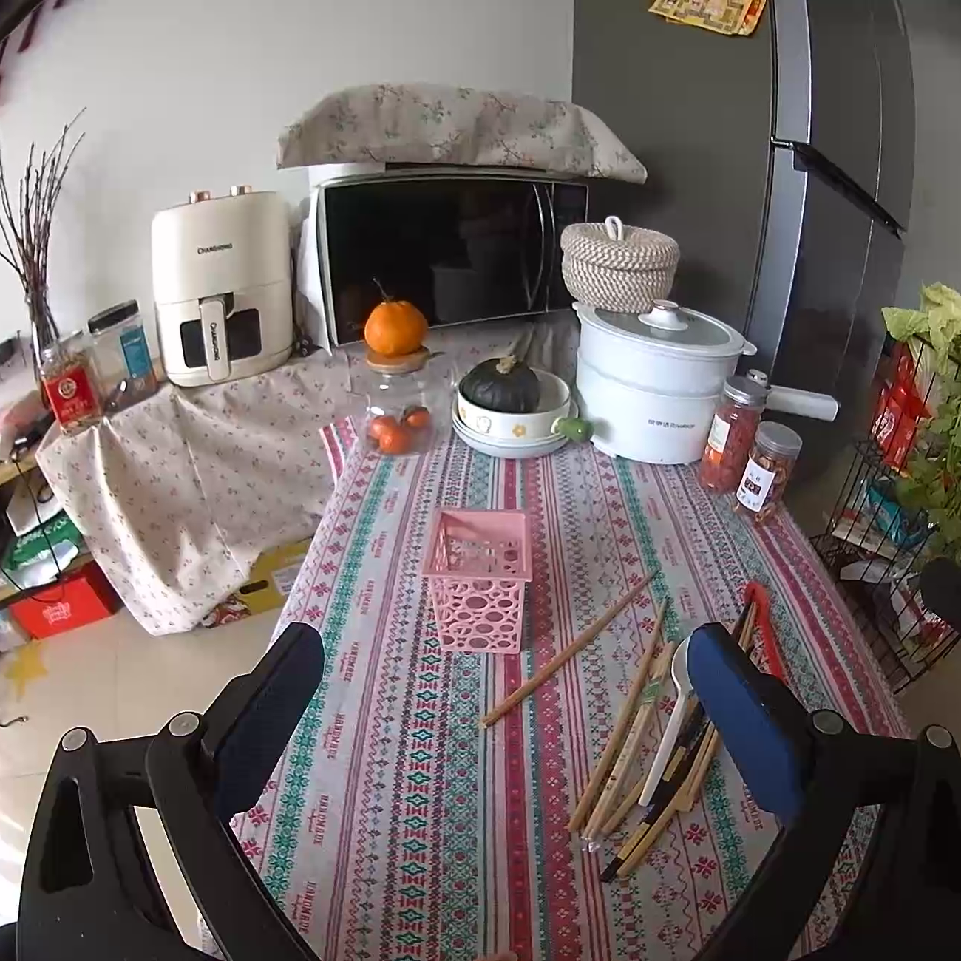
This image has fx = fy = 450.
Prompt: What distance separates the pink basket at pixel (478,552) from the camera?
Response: 394 mm or so.

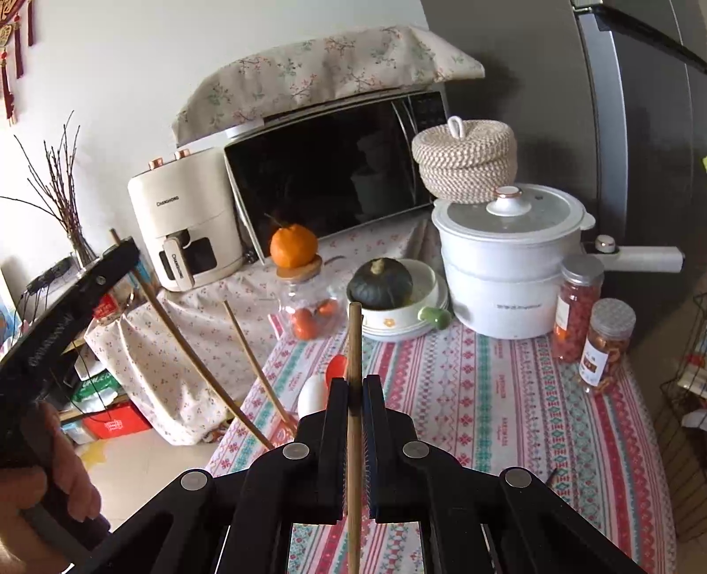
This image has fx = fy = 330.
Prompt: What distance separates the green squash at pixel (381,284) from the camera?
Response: 505 mm or so.

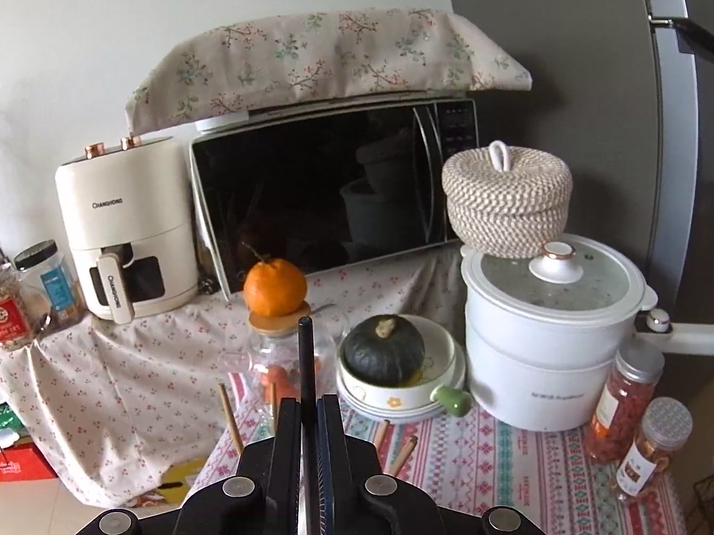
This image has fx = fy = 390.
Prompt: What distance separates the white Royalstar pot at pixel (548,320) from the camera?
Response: 333 mm or so.

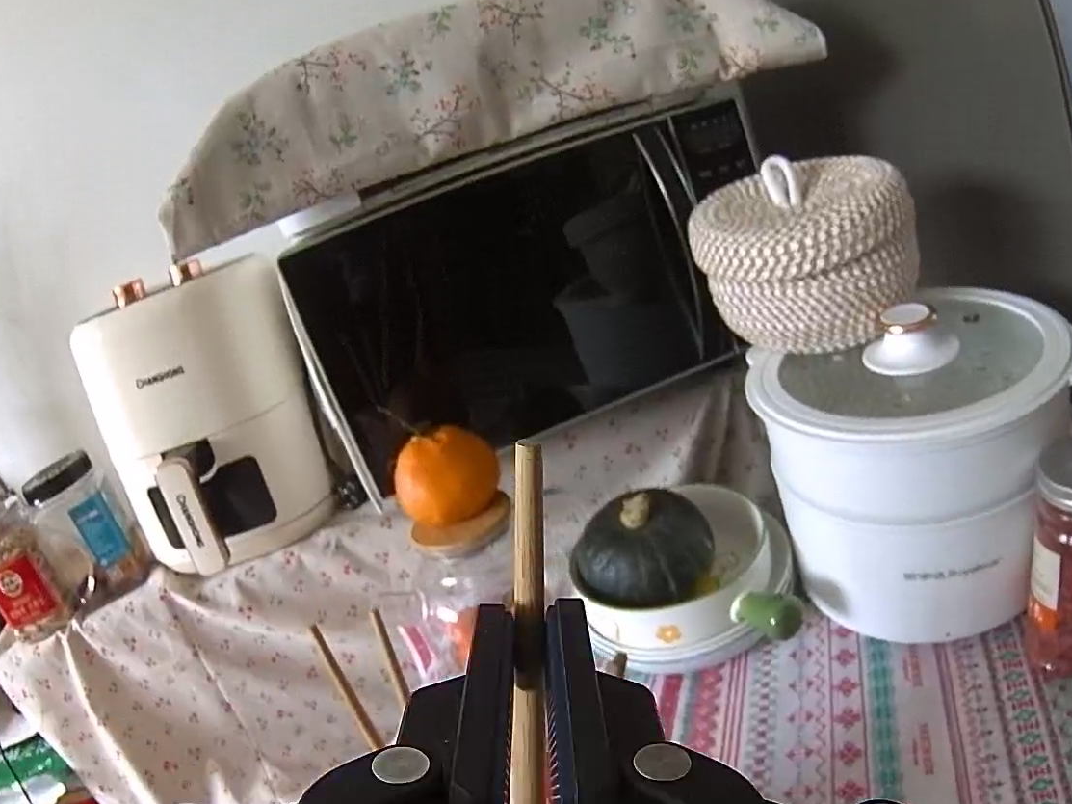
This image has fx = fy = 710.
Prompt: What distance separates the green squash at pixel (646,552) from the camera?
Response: 488 mm or so.

